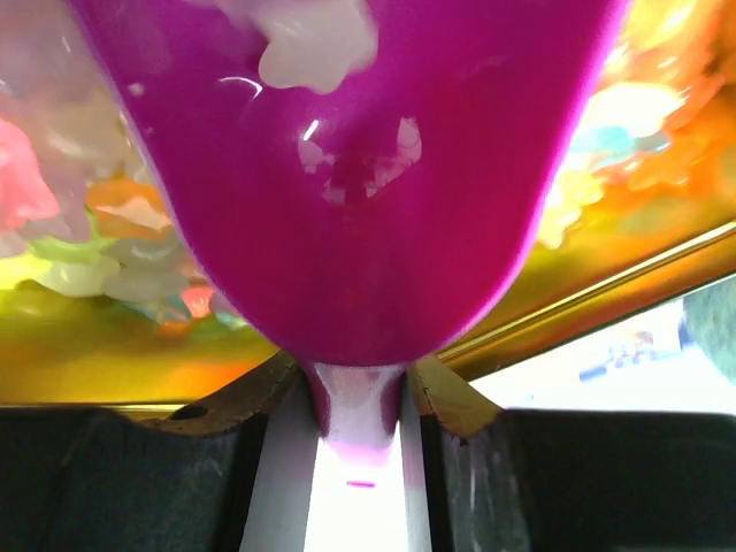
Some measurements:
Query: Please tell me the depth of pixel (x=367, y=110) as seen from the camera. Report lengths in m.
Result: About 0.075 m
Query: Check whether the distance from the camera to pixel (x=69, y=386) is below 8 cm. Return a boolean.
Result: False
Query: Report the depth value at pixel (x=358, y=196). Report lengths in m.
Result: About 0.081 m
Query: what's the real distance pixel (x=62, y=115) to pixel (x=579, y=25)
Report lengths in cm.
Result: About 8.7 cm
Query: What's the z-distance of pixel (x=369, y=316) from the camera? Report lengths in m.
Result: About 0.089 m
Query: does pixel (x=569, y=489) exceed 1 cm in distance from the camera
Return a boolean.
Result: True
